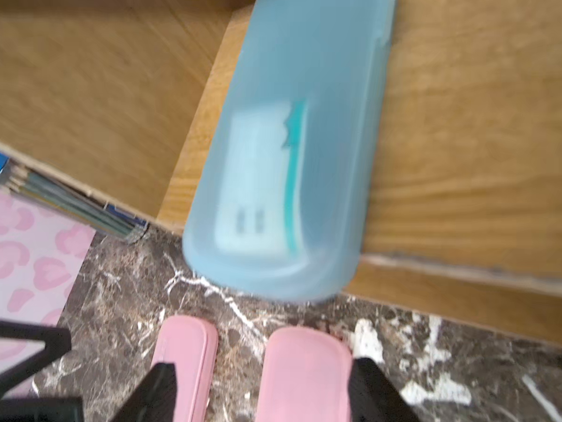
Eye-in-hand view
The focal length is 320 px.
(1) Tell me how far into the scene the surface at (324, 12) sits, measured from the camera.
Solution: 14.2 cm.
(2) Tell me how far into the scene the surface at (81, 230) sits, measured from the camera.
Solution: 55.7 cm.
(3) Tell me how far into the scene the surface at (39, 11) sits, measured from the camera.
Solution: 12.2 cm.
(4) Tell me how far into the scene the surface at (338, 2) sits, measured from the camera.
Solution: 14.0 cm.
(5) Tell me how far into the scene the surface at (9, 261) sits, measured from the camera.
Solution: 47.4 cm.
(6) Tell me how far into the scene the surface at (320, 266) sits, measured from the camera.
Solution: 10.4 cm.
